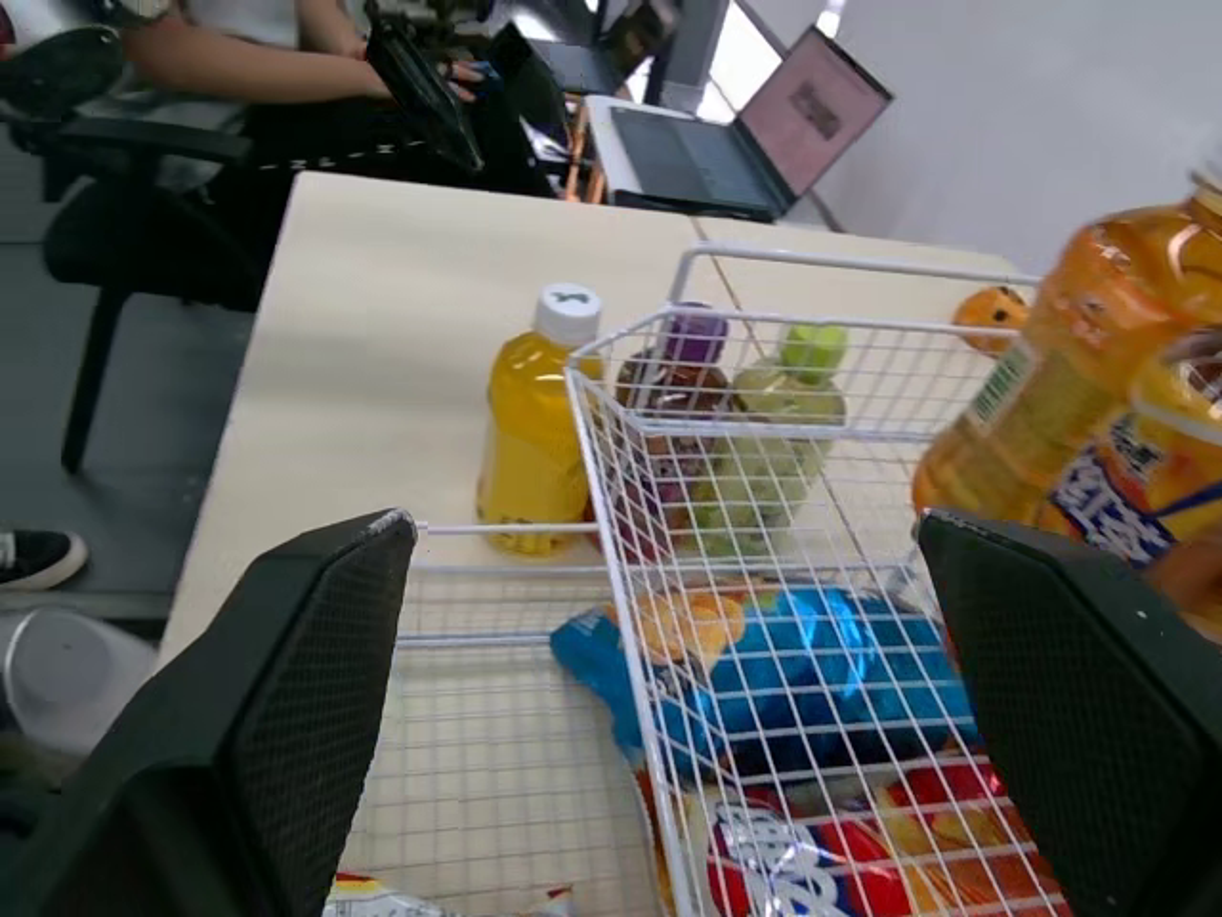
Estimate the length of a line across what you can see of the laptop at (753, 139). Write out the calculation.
Actual size ≈ 36.7 cm
Edges: (640, 186), (882, 87)
Size in pixels = √((882 - 640)² + (186 - 87)²) = 261 px
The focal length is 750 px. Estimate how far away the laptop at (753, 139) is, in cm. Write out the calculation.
Distance = focal length × actual size / size in pixels = 750 × 36.7 / 261 = 105.5 cm
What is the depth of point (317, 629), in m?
0.069
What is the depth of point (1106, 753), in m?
0.065
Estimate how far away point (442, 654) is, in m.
0.384
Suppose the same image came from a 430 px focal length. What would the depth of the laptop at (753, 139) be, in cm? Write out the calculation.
Distance = focal length × actual size / size in pixels = 430 × 36.7 / 261 = 60.5 cm
